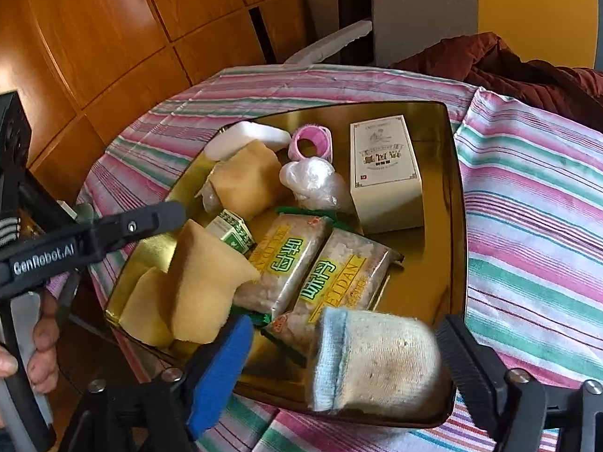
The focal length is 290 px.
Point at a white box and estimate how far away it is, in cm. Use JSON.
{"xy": [384, 174], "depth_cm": 20.4}
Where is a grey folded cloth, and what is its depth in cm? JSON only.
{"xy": [373, 366], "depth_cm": 12.2}
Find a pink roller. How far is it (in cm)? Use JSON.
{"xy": [309, 143], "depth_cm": 25.7}
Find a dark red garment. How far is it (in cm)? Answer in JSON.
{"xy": [546, 83], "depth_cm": 36.6}
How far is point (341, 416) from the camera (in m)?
0.117
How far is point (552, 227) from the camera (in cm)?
20.7
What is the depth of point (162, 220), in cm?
14.3
